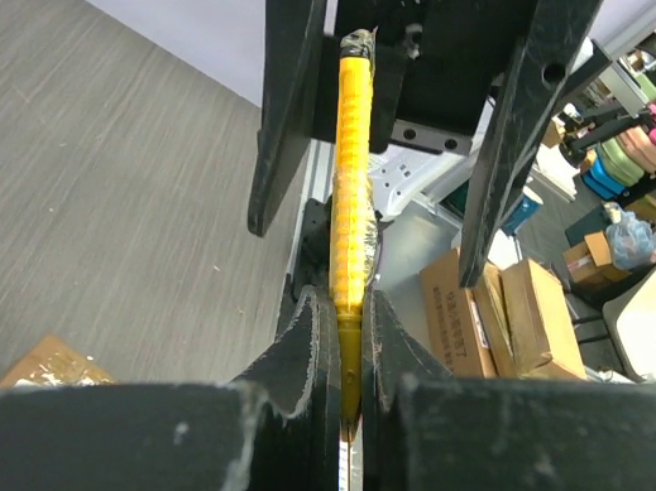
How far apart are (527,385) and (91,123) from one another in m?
0.706

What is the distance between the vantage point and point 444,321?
78.4 cm

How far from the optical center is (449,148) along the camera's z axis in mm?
231

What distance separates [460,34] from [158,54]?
0.708 meters

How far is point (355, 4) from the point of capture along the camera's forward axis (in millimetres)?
206

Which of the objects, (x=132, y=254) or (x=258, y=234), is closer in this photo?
(x=258, y=234)

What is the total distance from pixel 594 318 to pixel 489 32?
9.732 feet

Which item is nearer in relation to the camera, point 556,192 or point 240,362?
point 240,362

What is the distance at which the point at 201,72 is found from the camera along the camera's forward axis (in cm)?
82.4

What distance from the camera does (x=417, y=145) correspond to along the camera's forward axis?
0.771ft

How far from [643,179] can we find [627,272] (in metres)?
1.368

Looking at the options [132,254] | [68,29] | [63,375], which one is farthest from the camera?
[68,29]

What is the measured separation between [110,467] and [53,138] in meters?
0.665

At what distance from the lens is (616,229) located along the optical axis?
3457 millimetres

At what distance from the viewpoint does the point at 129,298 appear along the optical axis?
1.814 feet

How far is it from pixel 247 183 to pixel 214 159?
59mm

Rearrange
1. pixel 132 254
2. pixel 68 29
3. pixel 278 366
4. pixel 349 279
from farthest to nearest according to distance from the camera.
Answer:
pixel 68 29, pixel 132 254, pixel 349 279, pixel 278 366

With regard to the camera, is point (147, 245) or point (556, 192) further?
point (556, 192)

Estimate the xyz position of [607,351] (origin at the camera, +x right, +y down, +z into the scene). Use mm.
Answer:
(1459, 556, 2506)

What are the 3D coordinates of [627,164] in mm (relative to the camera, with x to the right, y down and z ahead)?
(2611, -704, 4126)

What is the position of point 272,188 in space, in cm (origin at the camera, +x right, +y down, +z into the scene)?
(-1.9, -2.0, 17.6)

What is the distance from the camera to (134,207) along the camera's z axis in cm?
61.7

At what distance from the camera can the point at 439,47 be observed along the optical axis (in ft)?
0.652
